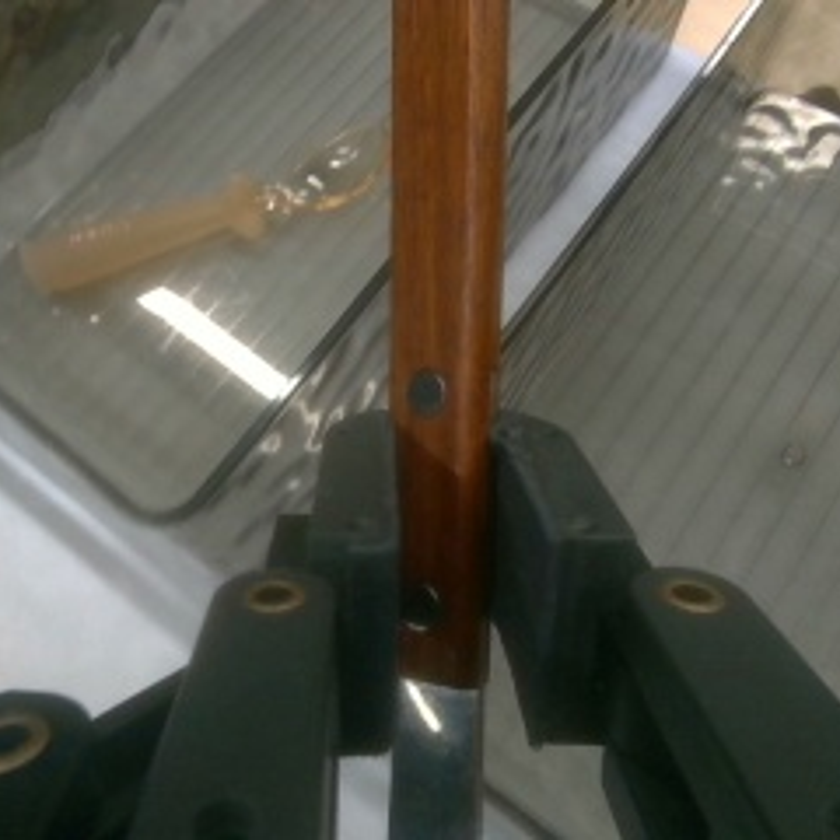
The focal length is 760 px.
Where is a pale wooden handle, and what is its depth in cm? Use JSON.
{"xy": [92, 253], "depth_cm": 25.4}
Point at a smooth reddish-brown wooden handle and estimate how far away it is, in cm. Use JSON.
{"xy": [449, 113], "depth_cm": 8.1}
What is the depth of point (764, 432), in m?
0.230
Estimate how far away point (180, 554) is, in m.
0.229
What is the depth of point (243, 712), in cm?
5.4
